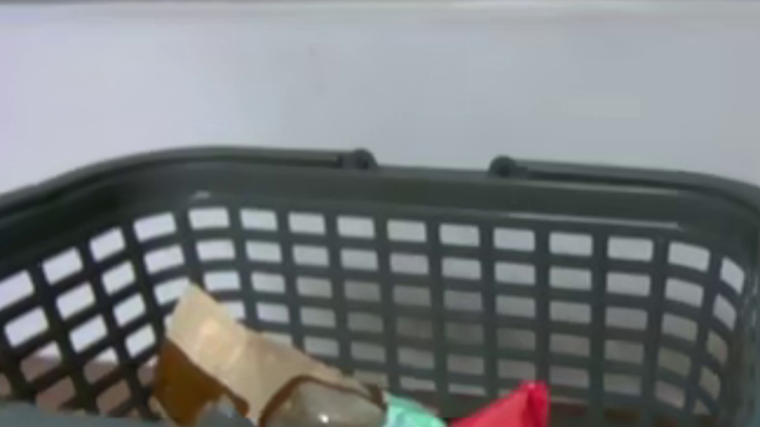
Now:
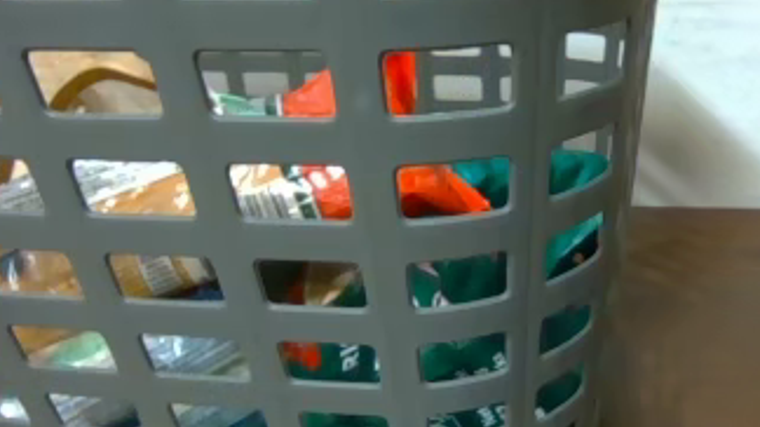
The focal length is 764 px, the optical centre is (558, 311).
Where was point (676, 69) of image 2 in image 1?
hidden
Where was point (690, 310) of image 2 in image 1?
out of view
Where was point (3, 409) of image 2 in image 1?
out of view
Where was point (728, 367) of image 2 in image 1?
out of view
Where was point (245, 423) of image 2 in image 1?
out of view
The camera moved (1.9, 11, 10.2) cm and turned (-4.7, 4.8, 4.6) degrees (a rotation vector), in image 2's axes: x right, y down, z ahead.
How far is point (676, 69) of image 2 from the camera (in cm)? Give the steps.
In image 1: hidden, so can't triangulate
Depth: about 57.0 cm
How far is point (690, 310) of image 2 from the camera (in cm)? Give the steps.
In image 1: out of view, so can't triangulate
Depth: about 48.3 cm
